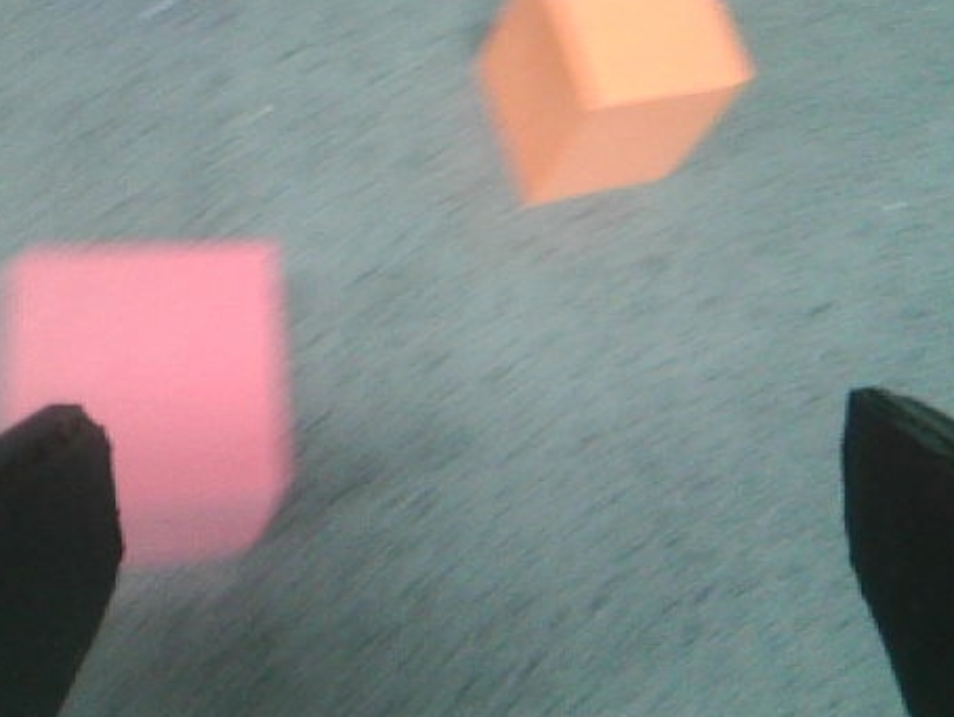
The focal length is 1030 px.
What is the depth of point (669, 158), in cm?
36.9
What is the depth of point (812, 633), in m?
0.319
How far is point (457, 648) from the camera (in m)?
0.286
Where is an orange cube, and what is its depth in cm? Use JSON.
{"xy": [612, 59], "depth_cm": 32.2}
